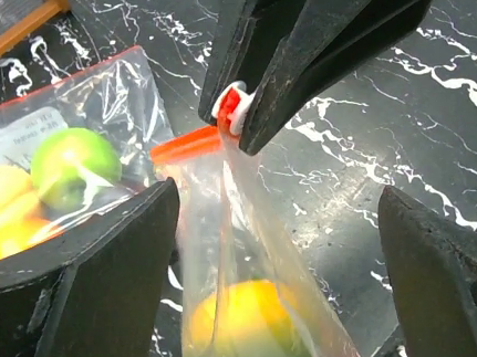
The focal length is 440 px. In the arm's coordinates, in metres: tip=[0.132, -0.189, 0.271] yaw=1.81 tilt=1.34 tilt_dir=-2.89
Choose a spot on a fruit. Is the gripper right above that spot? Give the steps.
Fruit: at (73, 159)
Spot straight below the gripper: (298, 290)
Offset right in the picture ≈ -0.193 m
Offset up in the picture ≈ 0.100 m
Picture right, in the arm's axes = (cos(yaw), sin(yaw)) = (cos(1.81), sin(1.81)) = (-0.237, 0.972)
Picture up, in the arm's axes = (-sin(yaw), cos(yaw)) = (-0.972, -0.237)
Move = offset right * picture right + offset up * picture up = -0.193 * (-0.237, 0.972) + 0.100 * (-0.972, -0.237) = (-0.051, -0.211) m
New position = tip + move = (0.132, -0.189) + (-0.051, -0.211) = (0.081, -0.400) m
Length of the move = sqrt((-0.051)^2 + (-0.211)^2) = 0.217 m
Lined up (within 0.02 m)? 0.217 >= 0.02, so no
